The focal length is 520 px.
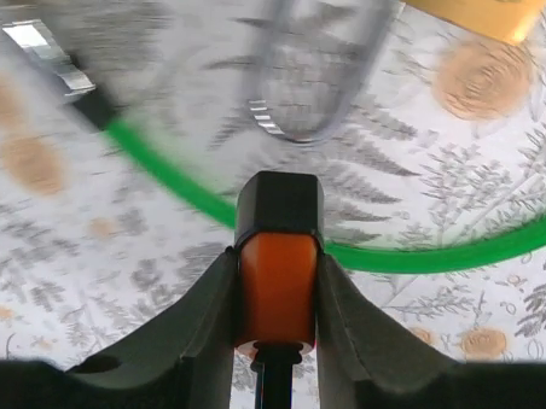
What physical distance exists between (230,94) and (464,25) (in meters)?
0.106

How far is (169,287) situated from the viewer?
0.335 m

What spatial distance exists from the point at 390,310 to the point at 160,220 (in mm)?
146

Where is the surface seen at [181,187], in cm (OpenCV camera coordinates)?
(-4.7, -0.9, 26.9)

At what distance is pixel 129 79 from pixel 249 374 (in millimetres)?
233

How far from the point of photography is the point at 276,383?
119 mm

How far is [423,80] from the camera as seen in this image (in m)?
0.219

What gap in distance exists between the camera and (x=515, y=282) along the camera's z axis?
27.9 centimetres

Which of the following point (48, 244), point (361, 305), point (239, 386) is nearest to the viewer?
point (361, 305)

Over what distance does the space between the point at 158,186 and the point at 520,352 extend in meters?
0.237

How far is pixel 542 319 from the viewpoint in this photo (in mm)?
292

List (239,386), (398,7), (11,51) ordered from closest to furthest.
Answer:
(398,7)
(11,51)
(239,386)

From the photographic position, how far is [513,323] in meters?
0.299

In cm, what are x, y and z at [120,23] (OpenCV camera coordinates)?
(-6.7, -8.0, 22.9)

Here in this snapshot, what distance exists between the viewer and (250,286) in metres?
0.121

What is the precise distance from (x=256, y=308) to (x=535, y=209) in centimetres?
18.5

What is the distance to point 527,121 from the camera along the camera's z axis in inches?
8.70

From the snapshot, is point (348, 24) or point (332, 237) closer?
point (348, 24)

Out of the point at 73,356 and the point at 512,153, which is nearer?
the point at 512,153

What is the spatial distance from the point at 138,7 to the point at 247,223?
140mm

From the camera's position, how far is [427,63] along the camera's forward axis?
8.42 inches

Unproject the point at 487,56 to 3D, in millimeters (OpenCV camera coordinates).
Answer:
(87, -60, 207)

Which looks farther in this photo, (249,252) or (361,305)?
(249,252)
